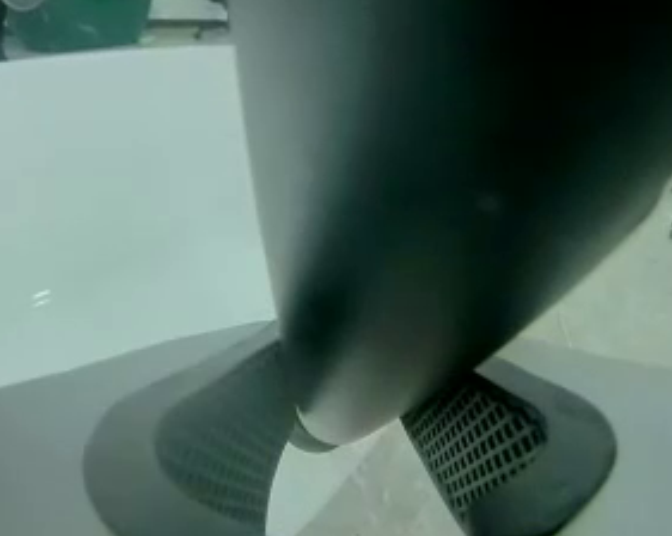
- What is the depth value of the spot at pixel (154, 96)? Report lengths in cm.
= 61.8
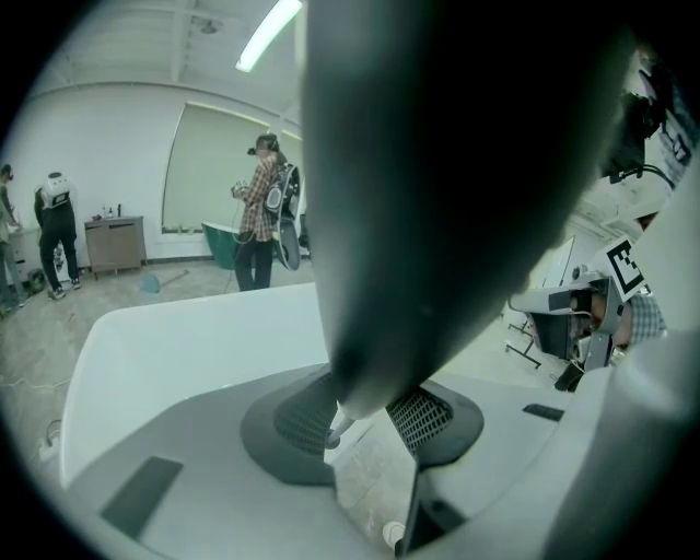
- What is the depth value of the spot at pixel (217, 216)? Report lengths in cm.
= 223.0
